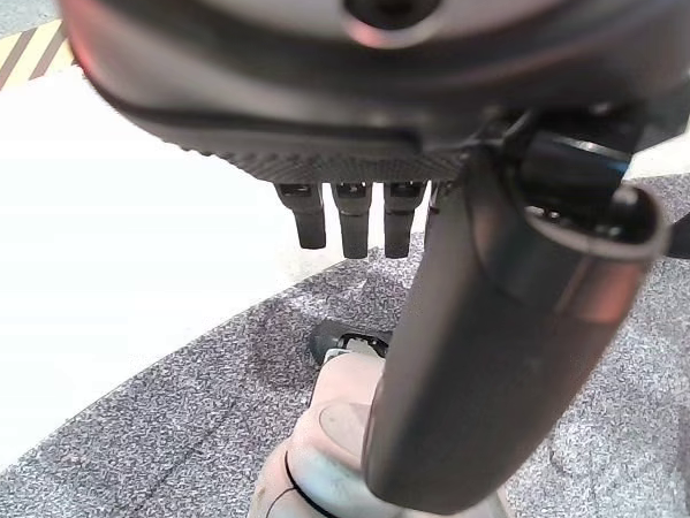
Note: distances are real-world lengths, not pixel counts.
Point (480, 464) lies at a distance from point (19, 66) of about 76.2 cm.
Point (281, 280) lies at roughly 49.3 cm from the camera.
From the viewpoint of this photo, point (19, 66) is 54.2 cm away.
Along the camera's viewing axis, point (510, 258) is 5.4 cm out.
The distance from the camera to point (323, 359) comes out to 45.9 cm.
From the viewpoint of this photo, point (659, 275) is 52.4 cm away.
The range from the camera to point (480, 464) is 7.9 cm.
